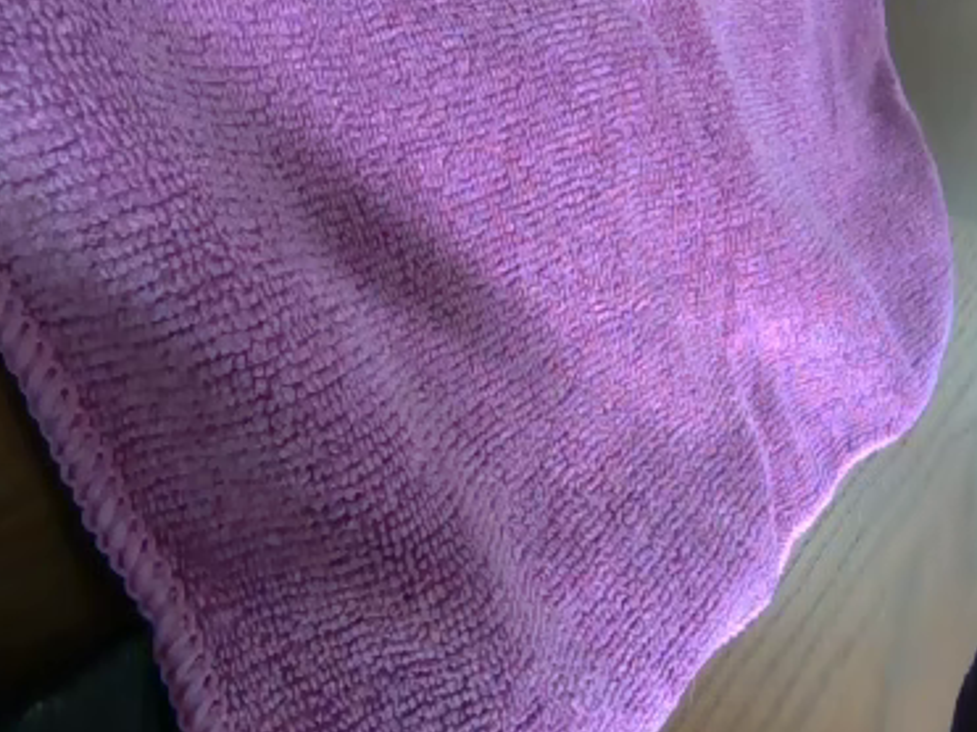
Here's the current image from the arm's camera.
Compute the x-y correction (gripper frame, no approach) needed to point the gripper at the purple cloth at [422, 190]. left by 2.0 cm, then up by 4.0 cm
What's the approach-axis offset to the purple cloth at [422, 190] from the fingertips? 6.0 cm
